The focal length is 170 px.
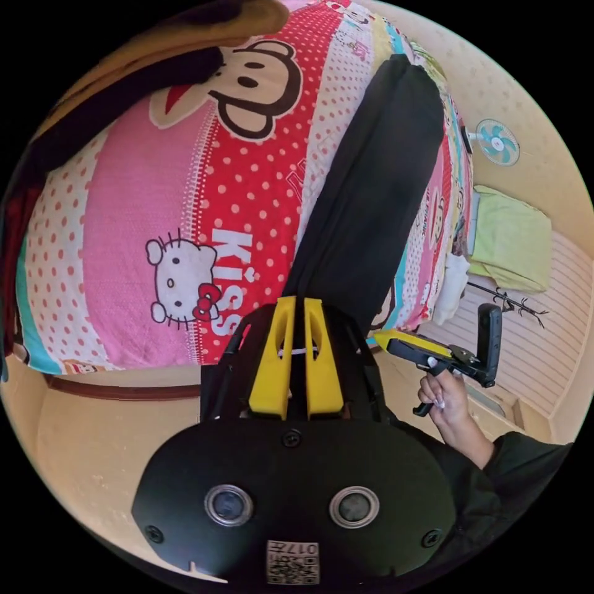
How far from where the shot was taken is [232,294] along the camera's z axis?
18.0 centimetres

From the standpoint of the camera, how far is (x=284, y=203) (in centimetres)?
17.8

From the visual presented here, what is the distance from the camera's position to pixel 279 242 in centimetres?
19.1

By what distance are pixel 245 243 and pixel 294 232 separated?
6.0 centimetres

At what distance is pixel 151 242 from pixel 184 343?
115 millimetres

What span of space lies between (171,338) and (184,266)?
8.3 cm

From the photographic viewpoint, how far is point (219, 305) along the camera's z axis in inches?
6.92

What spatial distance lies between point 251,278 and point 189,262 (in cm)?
6.9

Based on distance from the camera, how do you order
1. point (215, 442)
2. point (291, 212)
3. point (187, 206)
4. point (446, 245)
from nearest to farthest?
point (215, 442) < point (187, 206) < point (291, 212) < point (446, 245)

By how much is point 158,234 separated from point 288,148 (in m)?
0.17

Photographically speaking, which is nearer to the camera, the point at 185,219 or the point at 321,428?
the point at 321,428

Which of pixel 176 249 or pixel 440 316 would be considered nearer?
pixel 176 249

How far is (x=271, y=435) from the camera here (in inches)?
1.85

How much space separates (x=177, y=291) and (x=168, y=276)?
0.02 m

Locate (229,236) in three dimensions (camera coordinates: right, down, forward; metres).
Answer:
(-0.070, -0.067, 0.158)

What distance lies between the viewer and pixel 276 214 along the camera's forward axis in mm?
178

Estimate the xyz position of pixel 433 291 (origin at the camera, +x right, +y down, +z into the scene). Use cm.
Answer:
(59.6, -5.1, 64.0)

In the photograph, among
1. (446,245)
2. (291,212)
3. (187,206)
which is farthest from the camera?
(446,245)

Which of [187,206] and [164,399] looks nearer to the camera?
[187,206]

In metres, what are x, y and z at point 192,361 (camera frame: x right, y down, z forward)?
(-0.137, 0.074, 0.190)

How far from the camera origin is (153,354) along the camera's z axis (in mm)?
159

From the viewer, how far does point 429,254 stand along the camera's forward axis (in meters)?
0.50

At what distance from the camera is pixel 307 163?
174 mm
